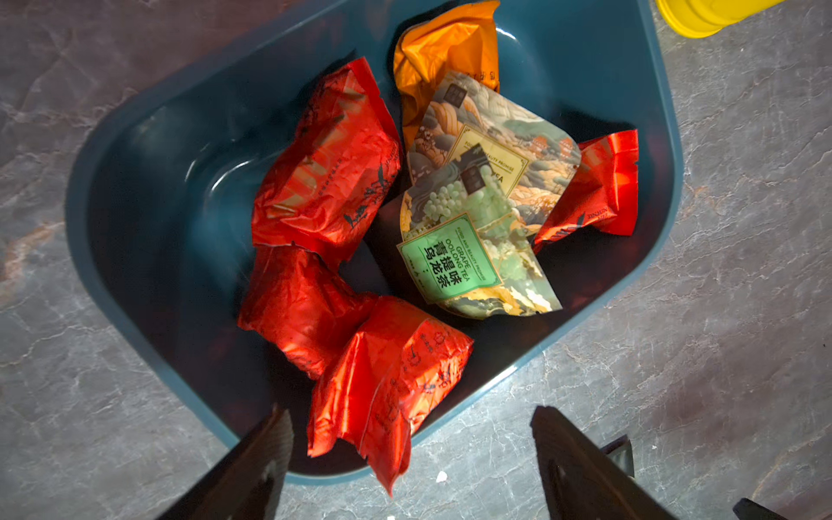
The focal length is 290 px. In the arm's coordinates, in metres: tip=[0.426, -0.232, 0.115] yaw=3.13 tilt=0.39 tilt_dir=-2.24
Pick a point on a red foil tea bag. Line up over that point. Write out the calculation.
Red foil tea bag: pixel (397, 371)
Going straight down, the gripper lands at: (401, 388)
Offset right in the image ~ 0.000 m
Offset up in the image ~ 0.005 m
Image right, in the arm's axes = (cos(yaw), sin(yaw)) = (cos(3.13), sin(3.13)) = (-1.000, 0.012)
Image up, in the arm's axes = (-sin(yaw), cos(yaw)) = (-0.012, -1.000)
Move = offset right * image right + offset up * image up = 0.000 * (-1.000, 0.012) + 0.005 * (-0.012, -1.000) = (0.000, -0.005) m
Target = tip + move = (0.426, -0.232) + (0.000, -0.005) = (0.426, -0.237) m
Length of the move = sqrt(0.000**2 + (-0.005)**2) = 0.005 m
Lined up already (within 0.02 m)? 0.005 < 0.02, so yes
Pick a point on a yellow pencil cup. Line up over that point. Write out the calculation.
Yellow pencil cup: pixel (694, 18)
Going straight down, the gripper lands at: (401, 388)
Offset right in the image ~ 0.216 m
Offset up in the image ~ 0.182 m
Image right, in the arm's axes = (cos(yaw), sin(yaw)) = (cos(3.13), sin(3.13)) = (-1.000, 0.012)
Image up, in the arm's axes = (-sin(yaw), cos(yaw)) = (-0.012, -1.000)
Move = offset right * image right + offset up * image up = 0.216 * (-1.000, 0.012) + 0.182 * (-0.012, -1.000) = (-0.218, -0.179) m
Target = tip + move = (0.426, -0.232) + (-0.218, -0.179) = (0.208, -0.411) m
Length of the move = sqrt((-0.218)**2 + (-0.179)**2) = 0.282 m
Lined up already (within 0.02 m)? 0.282 >= 0.02, so no
